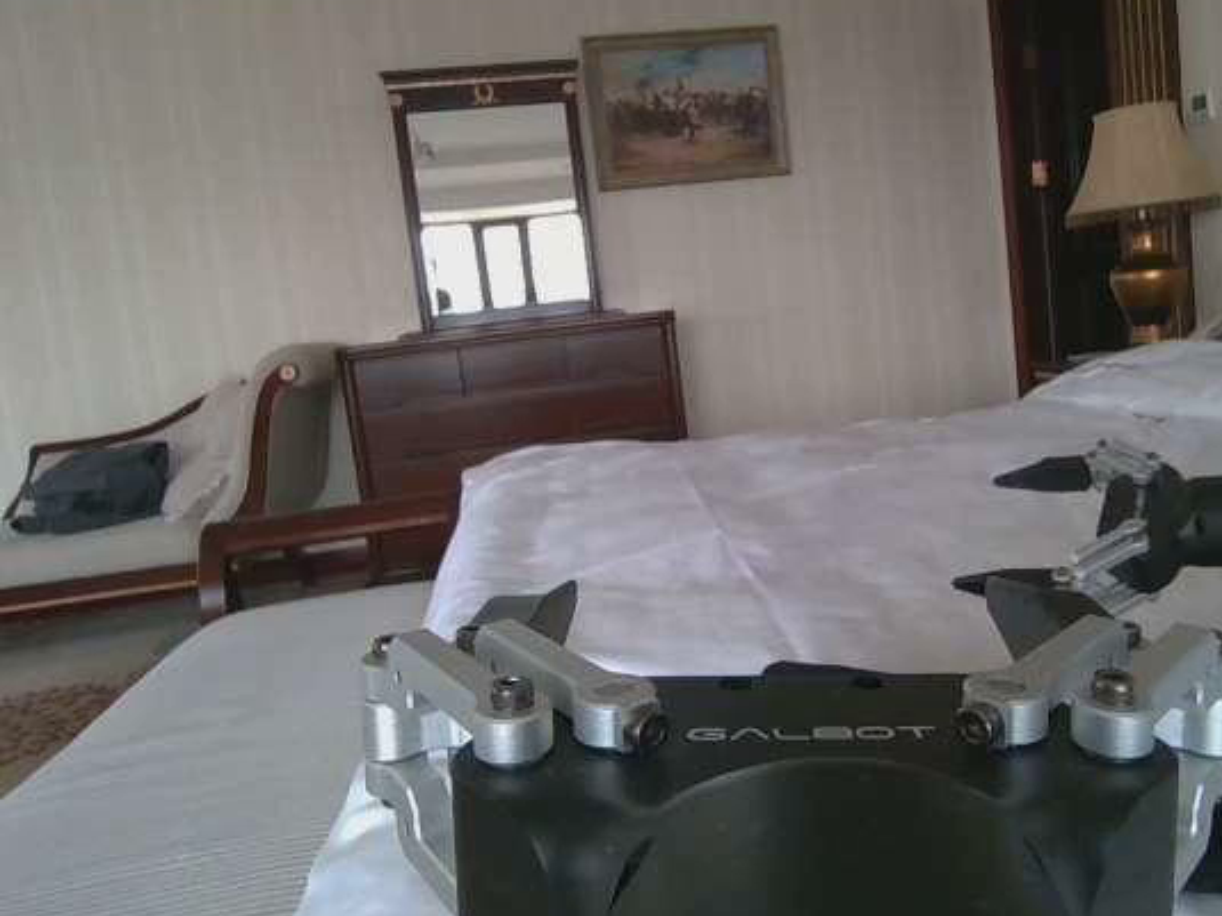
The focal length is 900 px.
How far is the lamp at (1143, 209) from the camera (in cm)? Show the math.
Physical span ≈ 58.6 cm
Edges: (1096, 115), (1184, 291)
Span in the image = sqrt((1184 - 1096)^2 + (291 - 115)^2) = 197 px
Distance from the camera = focal length * physical span / span in the image = 900 * 58.6 / 197 = 267.7 cm
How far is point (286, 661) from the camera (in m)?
1.261
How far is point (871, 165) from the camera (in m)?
3.856
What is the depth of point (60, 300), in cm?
328.6
